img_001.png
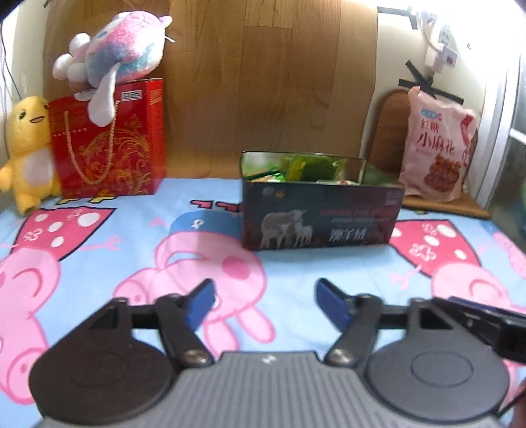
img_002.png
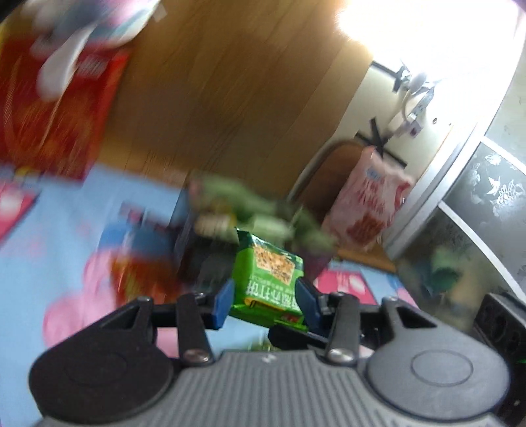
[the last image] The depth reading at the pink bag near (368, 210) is 52.7 centimetres.
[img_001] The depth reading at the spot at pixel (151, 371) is 4.9 centimetres.
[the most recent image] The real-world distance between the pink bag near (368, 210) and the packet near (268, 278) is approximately 43.1 centimetres.
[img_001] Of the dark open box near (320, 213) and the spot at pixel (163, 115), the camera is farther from the spot at pixel (163, 115).
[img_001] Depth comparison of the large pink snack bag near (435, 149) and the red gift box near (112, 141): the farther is the large pink snack bag.
